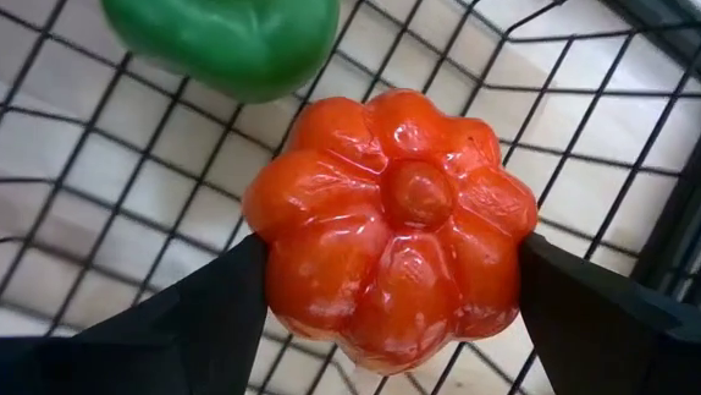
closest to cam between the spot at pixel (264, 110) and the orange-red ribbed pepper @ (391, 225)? The orange-red ribbed pepper @ (391, 225)
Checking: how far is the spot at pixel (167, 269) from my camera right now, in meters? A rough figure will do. 0.19 m
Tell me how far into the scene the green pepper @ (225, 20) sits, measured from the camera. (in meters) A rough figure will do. 0.11 m
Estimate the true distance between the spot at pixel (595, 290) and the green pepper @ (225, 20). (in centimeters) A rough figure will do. 11 cm
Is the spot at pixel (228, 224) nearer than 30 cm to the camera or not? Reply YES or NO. YES
